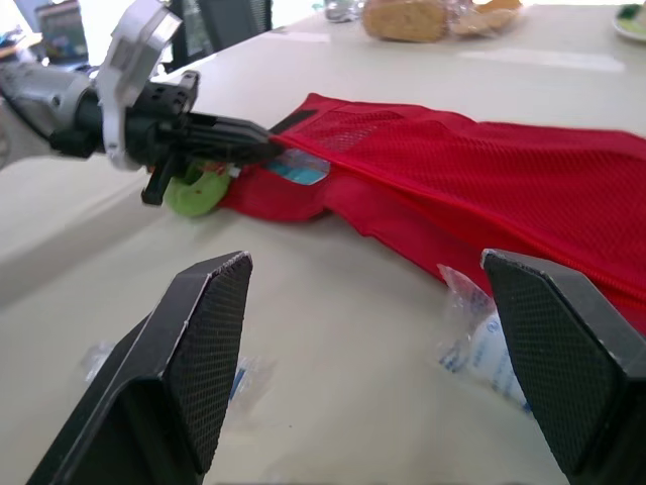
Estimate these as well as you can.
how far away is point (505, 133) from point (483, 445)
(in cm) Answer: 23.4 cm
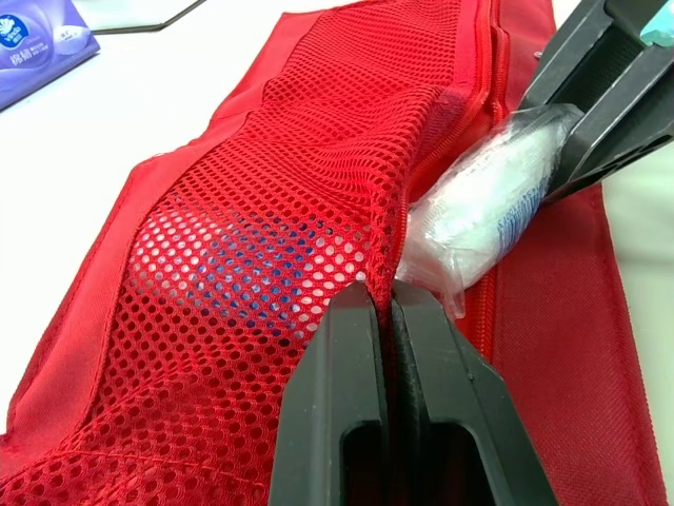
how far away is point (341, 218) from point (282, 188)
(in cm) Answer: 2.9 cm
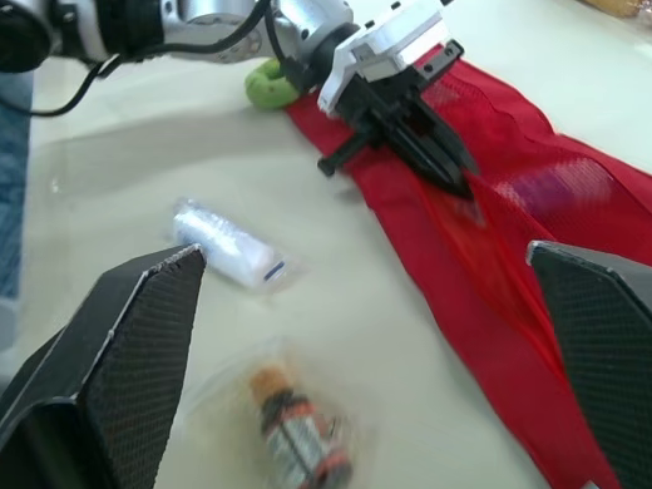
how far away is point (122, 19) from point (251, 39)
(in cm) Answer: 8.4 cm
